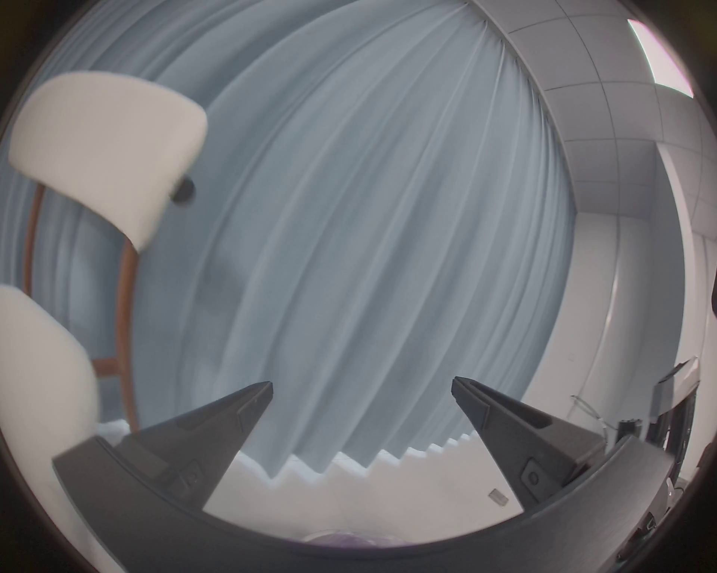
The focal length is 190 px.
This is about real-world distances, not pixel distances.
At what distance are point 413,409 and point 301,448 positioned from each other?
485mm

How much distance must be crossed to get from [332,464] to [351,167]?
1.013 metres

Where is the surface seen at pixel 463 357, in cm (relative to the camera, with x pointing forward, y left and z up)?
(70.8, -42.2, -28.7)

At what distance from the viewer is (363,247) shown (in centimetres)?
42.0

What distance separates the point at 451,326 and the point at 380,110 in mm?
677

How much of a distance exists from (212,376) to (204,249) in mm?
267

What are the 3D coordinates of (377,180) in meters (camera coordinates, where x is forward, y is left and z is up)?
(0.427, -0.041, 0.259)

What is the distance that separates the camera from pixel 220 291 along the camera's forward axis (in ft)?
1.084

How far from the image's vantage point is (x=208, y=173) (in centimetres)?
25.4

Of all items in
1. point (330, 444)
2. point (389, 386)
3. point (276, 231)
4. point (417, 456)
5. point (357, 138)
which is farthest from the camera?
point (417, 456)

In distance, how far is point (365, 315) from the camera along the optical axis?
1.760 ft

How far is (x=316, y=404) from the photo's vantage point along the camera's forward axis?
54.5cm

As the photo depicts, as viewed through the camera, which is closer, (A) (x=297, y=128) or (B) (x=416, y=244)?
(A) (x=297, y=128)

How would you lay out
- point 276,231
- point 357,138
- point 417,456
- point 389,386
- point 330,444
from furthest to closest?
point 417,456 > point 389,386 > point 330,444 > point 357,138 > point 276,231

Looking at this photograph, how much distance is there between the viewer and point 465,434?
1.098 metres

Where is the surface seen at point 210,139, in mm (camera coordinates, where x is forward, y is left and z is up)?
(223, 254, 251)

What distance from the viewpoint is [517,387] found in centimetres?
130.8

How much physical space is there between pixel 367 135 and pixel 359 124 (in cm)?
4.4

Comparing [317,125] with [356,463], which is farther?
[356,463]

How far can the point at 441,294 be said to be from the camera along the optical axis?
62.3 centimetres

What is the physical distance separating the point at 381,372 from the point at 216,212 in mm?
545

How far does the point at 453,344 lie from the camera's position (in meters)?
0.716

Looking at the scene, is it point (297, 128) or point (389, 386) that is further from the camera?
point (389, 386)
